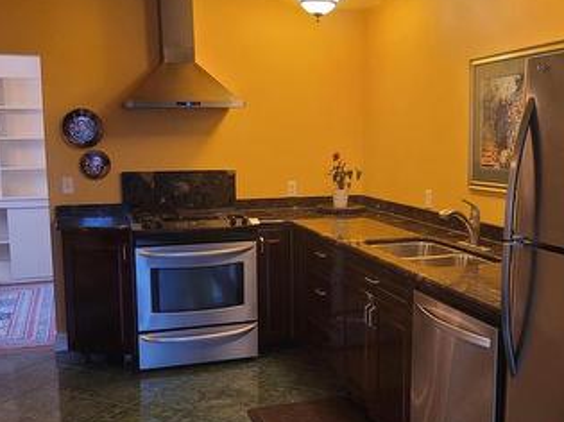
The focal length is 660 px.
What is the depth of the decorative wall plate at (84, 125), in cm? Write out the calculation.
Edge pixels: (60, 128), (103, 128)
Real size ≈ 28.9 cm
Size in the image = 103 - 60 = 43 px
Depth = focal length × real size / size in the image = 660 × 28.9 / 43 = 443.6 cm
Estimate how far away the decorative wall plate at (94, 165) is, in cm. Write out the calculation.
Edge pixels: (78, 164), (111, 164)
Real size ≈ 22.8 cm
Size in the image = 111 - 78 = 33 px
Depth = focal length × real size / size in the image = 660 × 22.8 / 33 = 456.0 cm
